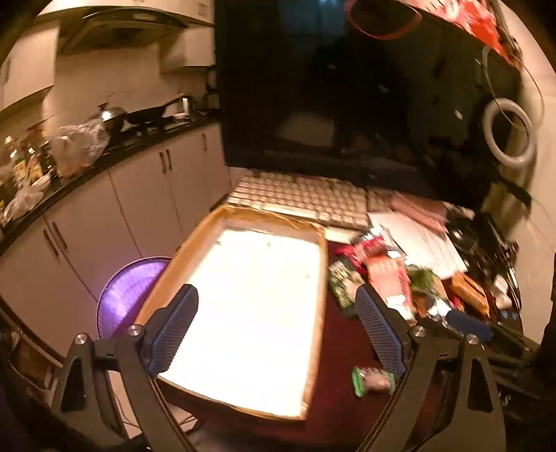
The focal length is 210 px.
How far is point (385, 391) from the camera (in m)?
0.16
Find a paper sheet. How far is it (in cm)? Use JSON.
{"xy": [427, 248], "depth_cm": 31.4}
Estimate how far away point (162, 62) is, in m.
1.15
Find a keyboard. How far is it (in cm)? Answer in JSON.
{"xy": [325, 201], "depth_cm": 40.1}
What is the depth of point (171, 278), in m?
0.25
